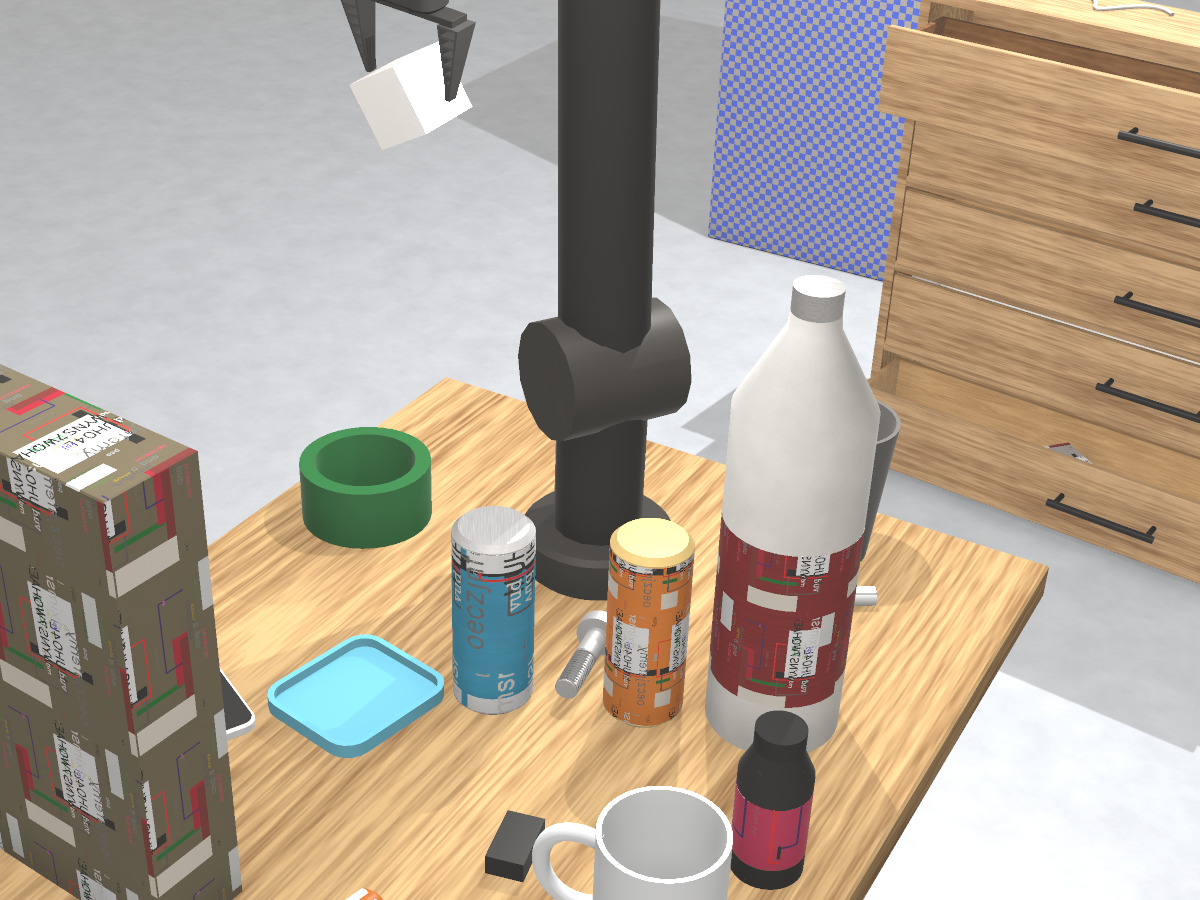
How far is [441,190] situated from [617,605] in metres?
2.533

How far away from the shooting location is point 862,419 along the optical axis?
3.178 ft

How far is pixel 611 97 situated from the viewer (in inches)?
41.38

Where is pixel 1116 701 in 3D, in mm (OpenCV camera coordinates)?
(651, 317, 2119)

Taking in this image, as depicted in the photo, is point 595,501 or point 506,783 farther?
point 595,501

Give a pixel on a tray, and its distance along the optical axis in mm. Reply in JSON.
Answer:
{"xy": [355, 695], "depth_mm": 1109}

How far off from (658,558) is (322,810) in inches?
10.03

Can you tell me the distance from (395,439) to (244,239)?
6.682 feet

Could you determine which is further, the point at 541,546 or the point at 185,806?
the point at 541,546

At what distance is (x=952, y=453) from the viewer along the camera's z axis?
8.123 ft

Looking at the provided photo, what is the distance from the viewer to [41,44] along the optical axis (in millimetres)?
4206

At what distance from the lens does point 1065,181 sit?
2.327 metres

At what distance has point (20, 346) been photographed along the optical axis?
2828mm

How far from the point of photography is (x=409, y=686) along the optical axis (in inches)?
44.07

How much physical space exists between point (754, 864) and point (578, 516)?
0.321 m

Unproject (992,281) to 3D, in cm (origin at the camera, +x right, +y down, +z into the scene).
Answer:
(57.3, -24.6, 245.7)

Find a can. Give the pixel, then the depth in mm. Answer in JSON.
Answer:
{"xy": [647, 621], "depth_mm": 1047}

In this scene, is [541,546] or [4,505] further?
[541,546]

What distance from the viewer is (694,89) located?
13.413 ft
